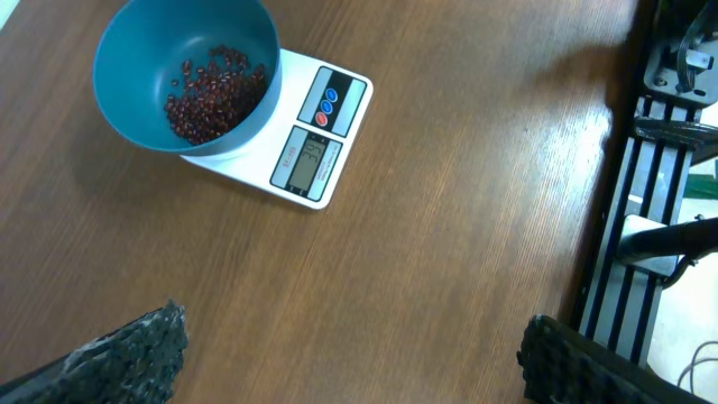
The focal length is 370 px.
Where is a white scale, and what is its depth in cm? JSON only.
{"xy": [290, 161], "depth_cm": 37.5}
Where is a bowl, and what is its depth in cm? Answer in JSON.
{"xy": [163, 33], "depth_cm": 36.1}
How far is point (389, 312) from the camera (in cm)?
35.6
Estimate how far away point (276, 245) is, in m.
0.38
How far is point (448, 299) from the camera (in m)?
0.35
